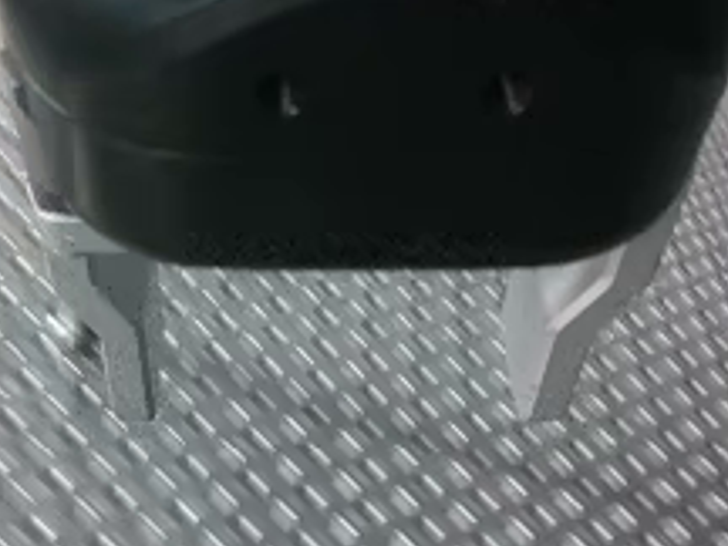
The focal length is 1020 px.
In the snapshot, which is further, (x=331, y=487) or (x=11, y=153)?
(x=11, y=153)

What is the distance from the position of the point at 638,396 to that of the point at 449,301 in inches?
3.39

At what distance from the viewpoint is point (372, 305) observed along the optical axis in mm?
428

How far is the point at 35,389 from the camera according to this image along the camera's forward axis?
0.33 meters

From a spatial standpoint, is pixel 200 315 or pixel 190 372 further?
pixel 200 315

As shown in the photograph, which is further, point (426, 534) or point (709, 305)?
point (709, 305)

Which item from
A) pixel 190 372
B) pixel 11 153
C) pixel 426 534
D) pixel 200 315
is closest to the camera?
pixel 426 534

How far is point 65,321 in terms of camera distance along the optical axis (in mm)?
359

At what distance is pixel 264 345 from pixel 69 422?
0.09 metres

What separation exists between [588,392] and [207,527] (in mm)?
183

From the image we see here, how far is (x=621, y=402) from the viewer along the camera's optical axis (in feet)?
1.39

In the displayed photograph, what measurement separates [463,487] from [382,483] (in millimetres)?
30

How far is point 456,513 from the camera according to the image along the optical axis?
1.133 feet

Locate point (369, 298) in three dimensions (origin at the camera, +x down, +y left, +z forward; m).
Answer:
(0.011, -0.002, 0.431)

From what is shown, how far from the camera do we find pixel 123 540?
291 millimetres

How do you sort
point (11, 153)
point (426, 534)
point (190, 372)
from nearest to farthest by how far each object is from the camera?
point (426, 534), point (190, 372), point (11, 153)

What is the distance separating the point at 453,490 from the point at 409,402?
0.141ft

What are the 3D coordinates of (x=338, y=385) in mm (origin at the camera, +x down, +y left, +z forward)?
(42, 9, 379)

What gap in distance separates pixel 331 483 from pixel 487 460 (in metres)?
0.06

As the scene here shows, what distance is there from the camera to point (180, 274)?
15.92 inches

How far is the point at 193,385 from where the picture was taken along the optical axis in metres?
0.35

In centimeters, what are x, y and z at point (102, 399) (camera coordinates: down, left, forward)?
(4.2, 8.8, 33.6)

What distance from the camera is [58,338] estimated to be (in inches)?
13.86
